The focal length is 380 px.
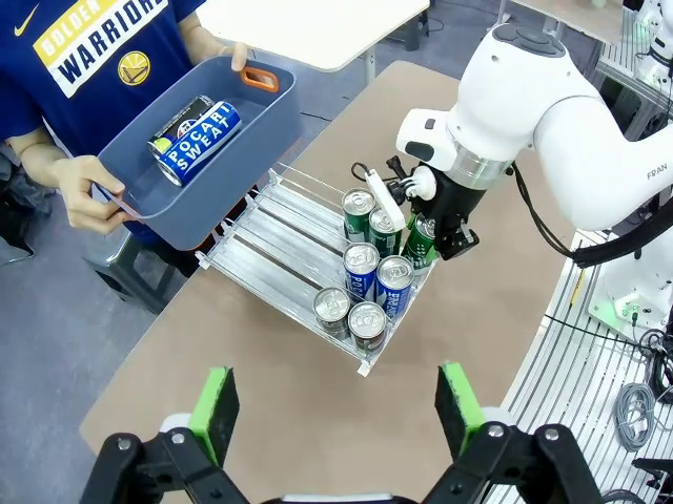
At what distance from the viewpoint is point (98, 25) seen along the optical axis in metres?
0.42

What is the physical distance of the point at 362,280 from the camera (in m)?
0.53

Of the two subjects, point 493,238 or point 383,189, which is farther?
point 493,238

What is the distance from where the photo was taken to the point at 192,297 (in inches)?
26.71

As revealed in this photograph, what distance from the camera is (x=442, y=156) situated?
0.39 metres

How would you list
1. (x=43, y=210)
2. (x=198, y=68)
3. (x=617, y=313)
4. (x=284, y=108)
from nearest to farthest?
(x=284, y=108)
(x=198, y=68)
(x=617, y=313)
(x=43, y=210)

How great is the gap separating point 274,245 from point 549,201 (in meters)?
0.57

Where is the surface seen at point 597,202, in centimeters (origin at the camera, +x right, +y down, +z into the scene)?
(22.2, -4.5, 26.8)

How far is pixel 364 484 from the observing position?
512 millimetres

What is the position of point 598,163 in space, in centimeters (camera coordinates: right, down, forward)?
(21.7, -7.6, 25.6)

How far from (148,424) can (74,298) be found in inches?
60.40

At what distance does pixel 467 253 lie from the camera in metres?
0.67

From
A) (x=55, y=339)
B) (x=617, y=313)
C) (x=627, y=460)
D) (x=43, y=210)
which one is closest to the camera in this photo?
(x=627, y=460)

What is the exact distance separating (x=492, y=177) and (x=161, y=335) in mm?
612

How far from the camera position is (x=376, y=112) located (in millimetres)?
852

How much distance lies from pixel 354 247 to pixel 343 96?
1.89 m

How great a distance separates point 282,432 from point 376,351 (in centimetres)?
20.3

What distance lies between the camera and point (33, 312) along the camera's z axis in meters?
1.65

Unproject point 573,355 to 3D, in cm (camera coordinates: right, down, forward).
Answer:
(51.0, 21.7, 68.9)

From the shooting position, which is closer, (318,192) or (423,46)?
(318,192)

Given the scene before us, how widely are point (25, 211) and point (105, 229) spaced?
2.19 meters

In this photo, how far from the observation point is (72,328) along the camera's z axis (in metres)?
1.59
